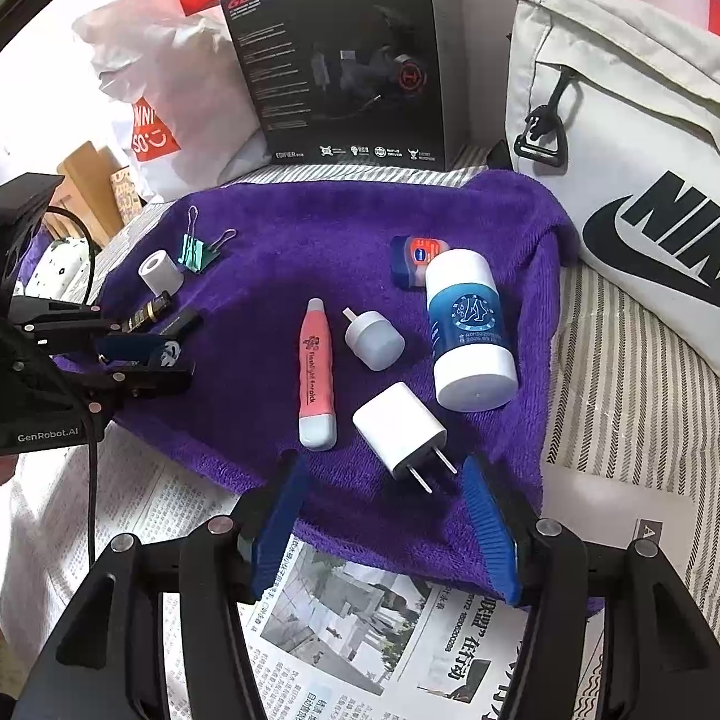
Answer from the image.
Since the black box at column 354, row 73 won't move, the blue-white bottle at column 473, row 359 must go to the left in the image to meet it.
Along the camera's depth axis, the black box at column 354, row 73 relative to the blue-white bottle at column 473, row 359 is farther.
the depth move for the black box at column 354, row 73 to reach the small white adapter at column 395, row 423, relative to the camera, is closer
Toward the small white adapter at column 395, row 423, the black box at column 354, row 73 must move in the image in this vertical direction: down.
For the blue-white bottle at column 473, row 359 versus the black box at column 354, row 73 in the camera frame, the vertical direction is down.
